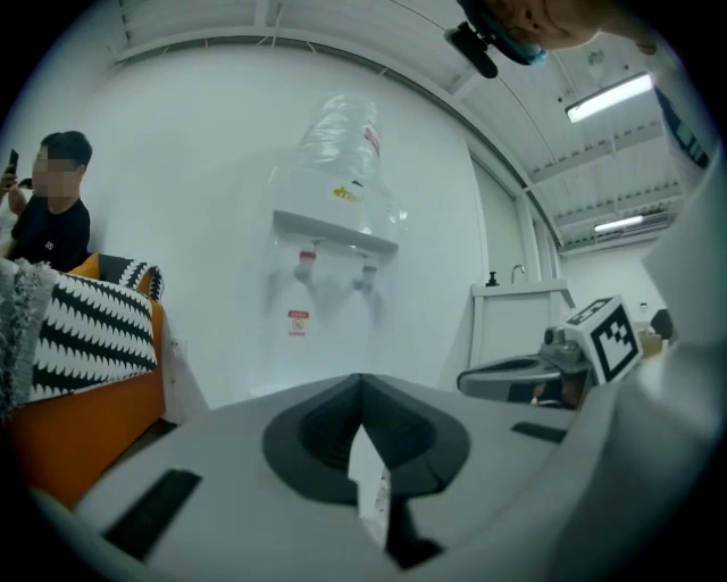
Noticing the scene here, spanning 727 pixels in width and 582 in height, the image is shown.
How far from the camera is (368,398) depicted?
0.09 meters

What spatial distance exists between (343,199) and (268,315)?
0.804 ft

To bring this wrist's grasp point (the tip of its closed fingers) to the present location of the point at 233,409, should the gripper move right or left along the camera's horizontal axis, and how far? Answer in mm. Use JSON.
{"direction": "left", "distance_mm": 59}

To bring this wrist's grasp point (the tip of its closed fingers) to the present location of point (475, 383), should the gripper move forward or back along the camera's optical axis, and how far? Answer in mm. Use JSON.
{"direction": "forward", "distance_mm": 35}

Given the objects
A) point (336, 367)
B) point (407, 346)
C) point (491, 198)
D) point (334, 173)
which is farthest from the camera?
point (491, 198)

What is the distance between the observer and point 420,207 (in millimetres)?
805

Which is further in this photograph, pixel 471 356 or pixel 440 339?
pixel 471 356

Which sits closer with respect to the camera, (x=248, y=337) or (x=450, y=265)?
(x=248, y=337)

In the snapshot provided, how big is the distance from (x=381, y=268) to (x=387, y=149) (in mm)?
844

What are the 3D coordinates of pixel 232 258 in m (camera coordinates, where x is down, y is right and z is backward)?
(-0.105, -0.427, -0.475)

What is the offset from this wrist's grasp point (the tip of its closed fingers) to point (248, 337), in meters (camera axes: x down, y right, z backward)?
(0.016, -0.181, -0.115)

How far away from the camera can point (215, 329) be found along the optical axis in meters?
0.44

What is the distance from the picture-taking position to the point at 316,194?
276 millimetres

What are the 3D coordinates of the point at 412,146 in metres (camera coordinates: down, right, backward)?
(-0.909, 0.310, -0.866)

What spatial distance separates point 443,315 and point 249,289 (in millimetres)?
797

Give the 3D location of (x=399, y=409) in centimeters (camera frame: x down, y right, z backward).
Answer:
(5.3, 1.6, -6.6)

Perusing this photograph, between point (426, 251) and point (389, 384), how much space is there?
78.5 cm

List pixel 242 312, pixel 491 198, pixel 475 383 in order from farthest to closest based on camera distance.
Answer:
pixel 491 198, pixel 242 312, pixel 475 383

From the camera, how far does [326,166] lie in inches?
13.80

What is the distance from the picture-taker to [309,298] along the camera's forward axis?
29.3 cm

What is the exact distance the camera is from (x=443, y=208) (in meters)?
0.88

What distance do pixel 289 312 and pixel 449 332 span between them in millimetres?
776

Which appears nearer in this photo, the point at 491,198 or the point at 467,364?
the point at 467,364

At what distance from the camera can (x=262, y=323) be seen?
249 mm

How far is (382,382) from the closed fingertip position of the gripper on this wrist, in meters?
0.02

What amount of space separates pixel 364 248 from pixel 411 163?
2.825 feet

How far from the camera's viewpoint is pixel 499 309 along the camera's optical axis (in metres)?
0.76
